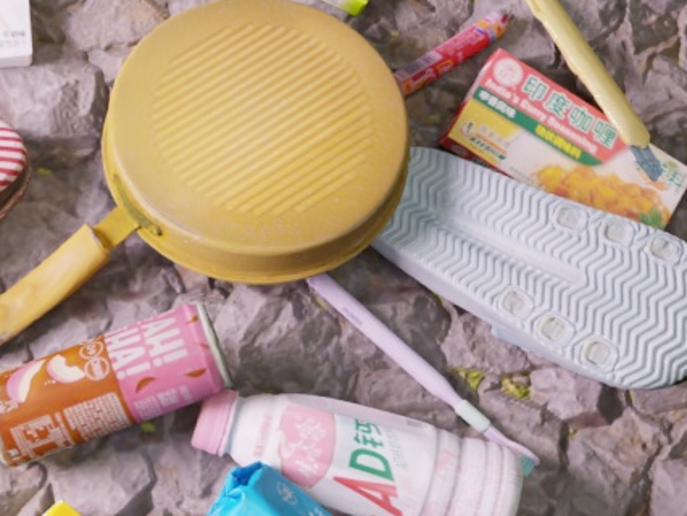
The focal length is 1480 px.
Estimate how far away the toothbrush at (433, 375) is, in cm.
95.0
